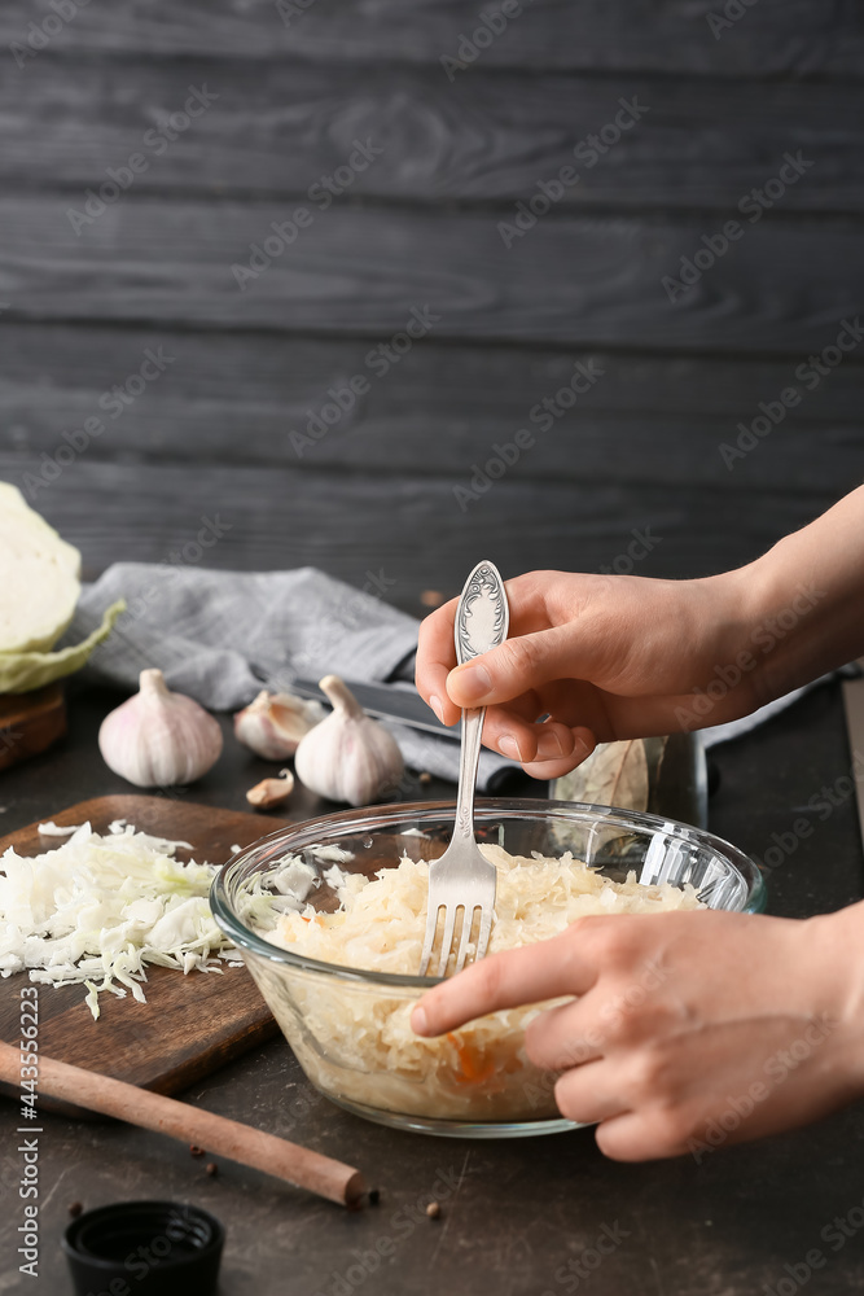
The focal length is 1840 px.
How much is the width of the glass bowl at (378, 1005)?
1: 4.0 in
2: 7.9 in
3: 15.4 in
2: 7.9 in

